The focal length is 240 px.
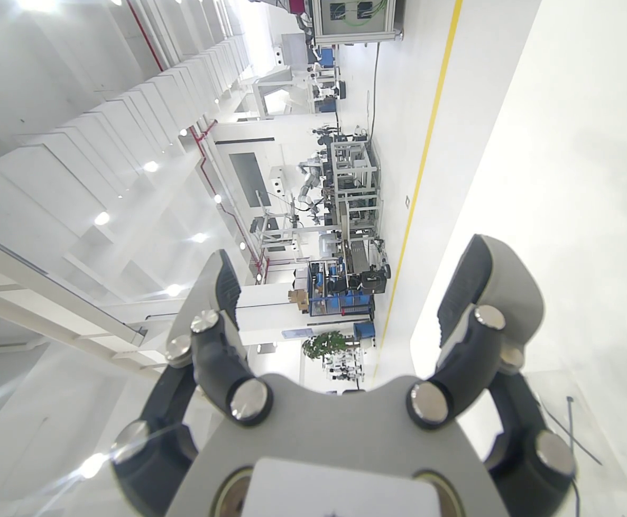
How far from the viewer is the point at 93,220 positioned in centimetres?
698.9

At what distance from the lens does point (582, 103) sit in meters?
0.171

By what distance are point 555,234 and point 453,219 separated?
177.0 centimetres

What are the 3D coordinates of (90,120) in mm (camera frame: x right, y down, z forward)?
(-5639, -3594, 6439)

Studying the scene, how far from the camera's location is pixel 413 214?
102.40 inches

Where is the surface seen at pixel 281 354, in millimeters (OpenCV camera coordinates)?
(-1111, 3569, 9502)

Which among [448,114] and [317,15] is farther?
[317,15]

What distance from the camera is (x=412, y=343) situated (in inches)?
31.15

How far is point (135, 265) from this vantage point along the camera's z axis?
7.851 meters

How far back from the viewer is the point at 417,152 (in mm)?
2252

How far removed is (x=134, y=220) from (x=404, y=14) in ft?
27.487

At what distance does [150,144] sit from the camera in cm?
774.2

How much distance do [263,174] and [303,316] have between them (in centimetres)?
601.8

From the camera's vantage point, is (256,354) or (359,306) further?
(256,354)

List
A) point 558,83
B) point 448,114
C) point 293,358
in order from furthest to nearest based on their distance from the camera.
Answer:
1. point 293,358
2. point 448,114
3. point 558,83

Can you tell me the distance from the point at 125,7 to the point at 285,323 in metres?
10.233

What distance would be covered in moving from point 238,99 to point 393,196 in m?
9.274

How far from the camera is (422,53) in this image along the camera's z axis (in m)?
1.882

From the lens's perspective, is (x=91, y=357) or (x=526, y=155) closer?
(x=526, y=155)

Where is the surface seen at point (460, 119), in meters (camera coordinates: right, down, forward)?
(1.046, -0.989, 1.460)

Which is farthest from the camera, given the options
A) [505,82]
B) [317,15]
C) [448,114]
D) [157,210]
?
[157,210]

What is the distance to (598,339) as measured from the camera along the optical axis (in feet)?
0.636

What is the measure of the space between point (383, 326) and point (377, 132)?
384.3 centimetres
